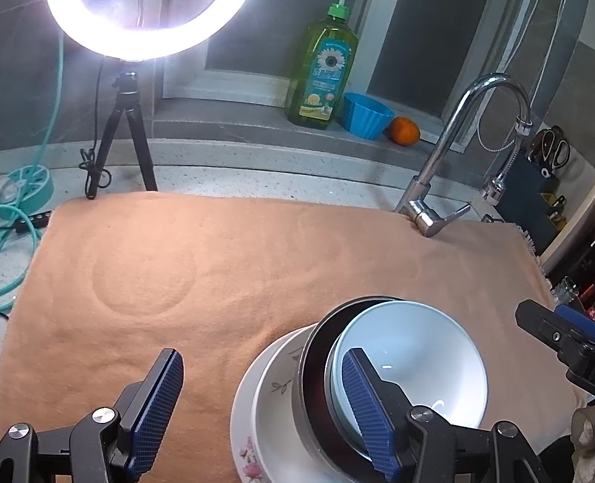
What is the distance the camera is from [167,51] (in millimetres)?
310

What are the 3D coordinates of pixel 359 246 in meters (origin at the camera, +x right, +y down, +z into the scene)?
(0.087, 0.006, 0.430)

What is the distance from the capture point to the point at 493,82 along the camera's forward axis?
0.357 meters

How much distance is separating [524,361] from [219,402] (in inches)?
18.04

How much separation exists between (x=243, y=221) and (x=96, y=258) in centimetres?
19.1

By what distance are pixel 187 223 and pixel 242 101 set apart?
341 millimetres

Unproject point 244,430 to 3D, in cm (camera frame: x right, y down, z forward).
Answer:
(-3.7, 14.3, 20.1)

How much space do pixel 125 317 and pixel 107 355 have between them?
0.044 metres

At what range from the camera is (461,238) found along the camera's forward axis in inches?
20.98

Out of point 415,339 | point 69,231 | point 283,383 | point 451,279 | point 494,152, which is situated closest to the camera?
point 415,339

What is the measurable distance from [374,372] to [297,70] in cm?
54.2

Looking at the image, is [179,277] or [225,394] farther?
[179,277]

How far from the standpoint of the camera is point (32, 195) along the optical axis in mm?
338

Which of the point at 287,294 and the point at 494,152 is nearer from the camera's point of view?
the point at 287,294

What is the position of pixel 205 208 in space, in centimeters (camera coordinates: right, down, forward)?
(-12.1, -4.5, 39.8)

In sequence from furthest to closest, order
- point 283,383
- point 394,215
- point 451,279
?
point 394,215
point 451,279
point 283,383

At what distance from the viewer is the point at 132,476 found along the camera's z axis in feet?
0.168

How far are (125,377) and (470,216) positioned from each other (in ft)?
2.582

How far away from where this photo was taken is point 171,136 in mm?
487

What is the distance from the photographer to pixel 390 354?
0.196 metres

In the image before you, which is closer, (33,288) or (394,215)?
(33,288)

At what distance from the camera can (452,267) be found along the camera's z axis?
1.526 ft

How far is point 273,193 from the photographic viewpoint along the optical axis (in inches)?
20.74
